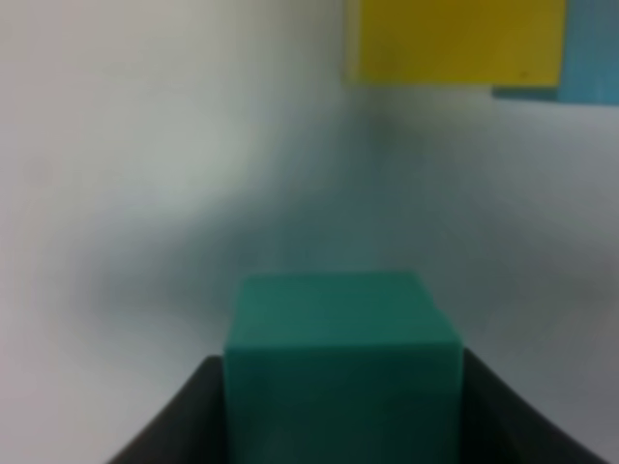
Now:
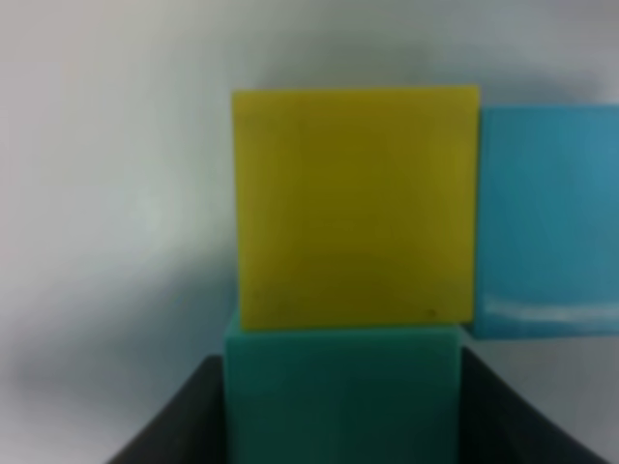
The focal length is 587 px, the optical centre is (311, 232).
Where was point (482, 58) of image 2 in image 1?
out of view
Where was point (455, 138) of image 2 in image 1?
out of view
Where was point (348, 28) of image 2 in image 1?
out of view
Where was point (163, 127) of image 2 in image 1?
out of view
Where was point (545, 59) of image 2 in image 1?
out of view
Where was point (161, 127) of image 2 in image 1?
out of view
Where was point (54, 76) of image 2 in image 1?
out of view
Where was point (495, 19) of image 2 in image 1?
out of view
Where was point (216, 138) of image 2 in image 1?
out of view
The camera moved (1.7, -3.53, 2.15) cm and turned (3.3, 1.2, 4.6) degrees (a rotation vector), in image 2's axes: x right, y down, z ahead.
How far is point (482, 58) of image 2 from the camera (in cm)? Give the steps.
Same point in image 1: out of view, so can't triangulate
Depth ≈ 13.7 cm
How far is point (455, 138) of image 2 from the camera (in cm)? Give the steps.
Same point in image 1: out of view, so can't triangulate
Depth ≈ 10.3 cm
